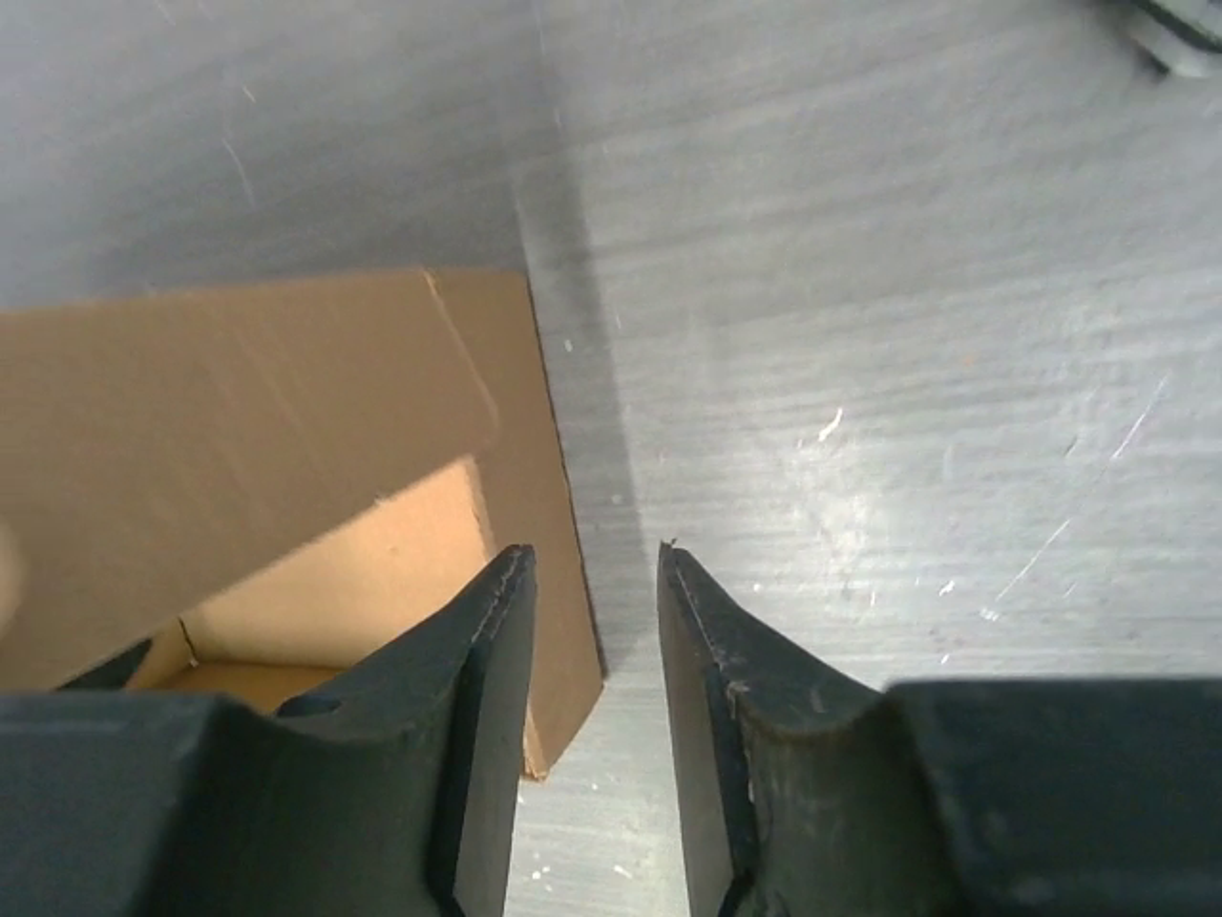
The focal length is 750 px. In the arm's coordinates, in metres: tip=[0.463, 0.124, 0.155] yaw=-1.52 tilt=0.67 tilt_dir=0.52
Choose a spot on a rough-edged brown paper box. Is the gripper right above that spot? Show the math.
Rough-edged brown paper box: pixel (264, 476)
Spot straight below the gripper: (726, 412)
Offset right in the image ≈ -0.068 m
Offset up in the image ≈ 0.013 m (measured parallel to the ground, though from here the point appears below the landing spot)
Image right, in the arm's axes = (cos(yaw), sin(yaw)) = (cos(-1.52), sin(-1.52)) = (0.051, -0.999)
Image up, in the arm's axes = (-sin(yaw), cos(yaw)) = (0.999, 0.051)
Move = offset right · image right + offset up · image up = -0.068 · (0.051, -0.999) + 0.013 · (0.999, 0.051) = (0.010, 0.069) m
New position = tip + move = (0.463, 0.124) + (0.010, 0.069) = (0.473, 0.193) m
Distance to move = √(0.010² + 0.069²) = 0.070 m
Lined up (within 0.02 m)? 0.070 ≥ 0.02, so no
